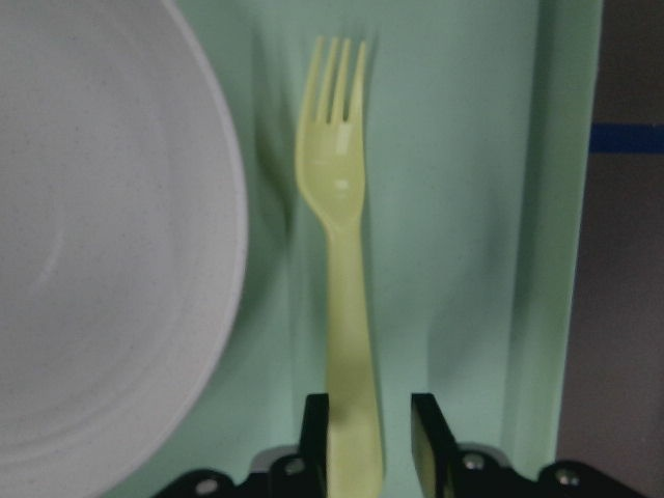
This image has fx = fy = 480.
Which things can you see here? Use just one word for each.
Fork, dish, tray, gripper

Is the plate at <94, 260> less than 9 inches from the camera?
Yes.

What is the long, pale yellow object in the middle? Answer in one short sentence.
It is a fork.

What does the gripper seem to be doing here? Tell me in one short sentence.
It seems to be lining up to pick up the utensil between its fingers.

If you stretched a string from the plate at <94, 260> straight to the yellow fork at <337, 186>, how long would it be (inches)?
3.3

